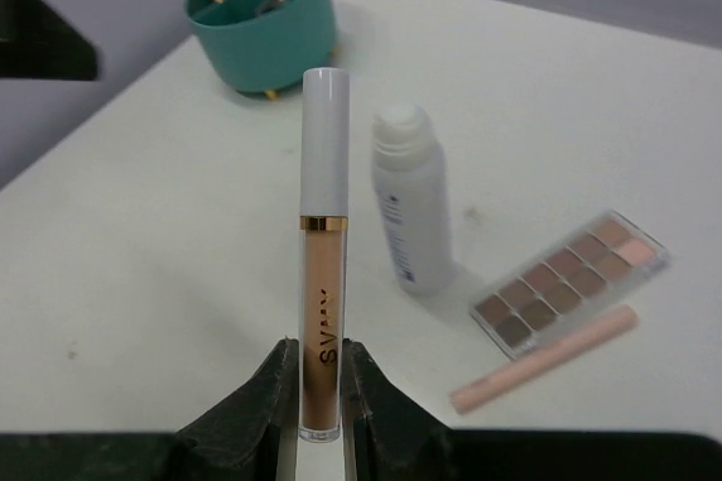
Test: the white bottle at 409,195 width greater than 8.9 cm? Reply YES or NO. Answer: NO.
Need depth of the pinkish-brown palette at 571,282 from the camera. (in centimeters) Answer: 34.1 cm.
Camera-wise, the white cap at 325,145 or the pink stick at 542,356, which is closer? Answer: That's the white cap.
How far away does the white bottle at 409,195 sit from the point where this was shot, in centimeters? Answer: Roughly 28.0 cm from the viewpoint.
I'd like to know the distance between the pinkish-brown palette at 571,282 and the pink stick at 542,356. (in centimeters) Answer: 6.1 cm or so.
